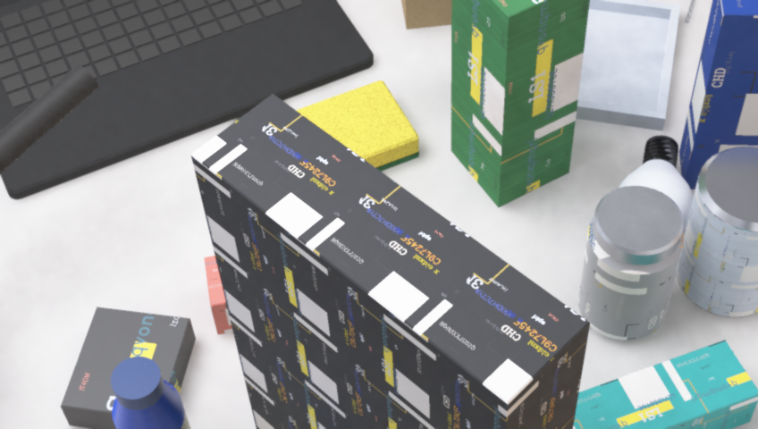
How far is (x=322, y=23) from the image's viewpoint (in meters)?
1.112

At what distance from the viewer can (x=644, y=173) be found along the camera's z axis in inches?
36.99

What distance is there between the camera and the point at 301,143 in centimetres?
63.9

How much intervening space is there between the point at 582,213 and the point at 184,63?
1.182 ft

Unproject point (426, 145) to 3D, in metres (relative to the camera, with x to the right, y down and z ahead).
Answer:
(0.039, -0.056, 1.037)

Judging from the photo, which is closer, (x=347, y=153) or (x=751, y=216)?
(x=347, y=153)

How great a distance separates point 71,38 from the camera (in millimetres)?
1112

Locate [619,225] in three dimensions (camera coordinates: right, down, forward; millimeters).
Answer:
(159, 7, 846)

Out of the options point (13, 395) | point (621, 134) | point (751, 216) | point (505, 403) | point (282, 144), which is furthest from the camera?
point (621, 134)

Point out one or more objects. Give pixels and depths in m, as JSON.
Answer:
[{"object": "box", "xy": [119, 344], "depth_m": 0.897}]

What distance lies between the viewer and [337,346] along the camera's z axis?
2.140 ft

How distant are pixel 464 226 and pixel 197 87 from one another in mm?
260

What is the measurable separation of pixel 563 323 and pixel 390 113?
482 mm

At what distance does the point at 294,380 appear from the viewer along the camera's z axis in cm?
73.7

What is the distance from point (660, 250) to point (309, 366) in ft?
0.864

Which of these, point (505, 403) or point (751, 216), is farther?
point (751, 216)

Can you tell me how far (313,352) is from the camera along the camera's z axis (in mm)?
685

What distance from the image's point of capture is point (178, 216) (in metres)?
1.002
